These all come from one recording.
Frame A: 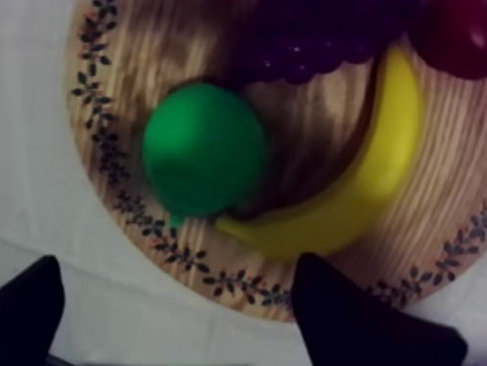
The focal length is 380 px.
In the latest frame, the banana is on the right.
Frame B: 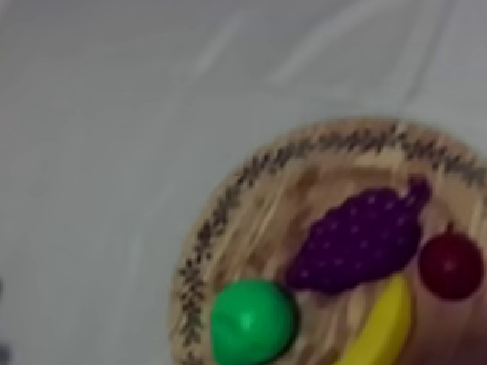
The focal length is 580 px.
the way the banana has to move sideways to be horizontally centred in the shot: left.
